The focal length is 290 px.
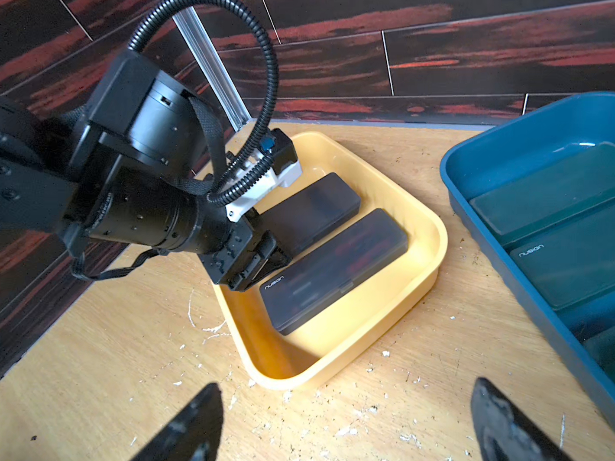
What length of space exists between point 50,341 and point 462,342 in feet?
2.088

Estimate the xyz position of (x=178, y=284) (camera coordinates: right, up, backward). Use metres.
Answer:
(-0.208, -0.083, -0.504)

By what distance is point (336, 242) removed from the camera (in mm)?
394

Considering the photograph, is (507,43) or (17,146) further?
(507,43)

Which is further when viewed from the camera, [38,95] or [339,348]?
[38,95]

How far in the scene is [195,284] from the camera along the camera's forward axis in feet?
1.605

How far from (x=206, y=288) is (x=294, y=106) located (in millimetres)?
446

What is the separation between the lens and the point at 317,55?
57.2 centimetres

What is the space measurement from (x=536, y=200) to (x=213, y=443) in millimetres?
390

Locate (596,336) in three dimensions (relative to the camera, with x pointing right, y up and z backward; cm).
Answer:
(24.8, -8.5, -22.2)

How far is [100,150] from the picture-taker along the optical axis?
0.672 feet

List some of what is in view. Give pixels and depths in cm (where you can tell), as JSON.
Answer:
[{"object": "counter", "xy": [99, 376], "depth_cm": 44.7}, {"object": "blue tray", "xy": [503, 153], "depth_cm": 36.9}, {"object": "yellow tray", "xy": [428, 251]}]

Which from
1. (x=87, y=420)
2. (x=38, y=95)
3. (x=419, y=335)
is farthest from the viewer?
(x=38, y=95)

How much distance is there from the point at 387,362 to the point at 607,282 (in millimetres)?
223

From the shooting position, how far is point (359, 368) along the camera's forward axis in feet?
1.034

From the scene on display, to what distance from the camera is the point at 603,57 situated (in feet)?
1.113

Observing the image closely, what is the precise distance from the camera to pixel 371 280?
1.221ft

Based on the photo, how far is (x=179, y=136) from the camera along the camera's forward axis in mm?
221
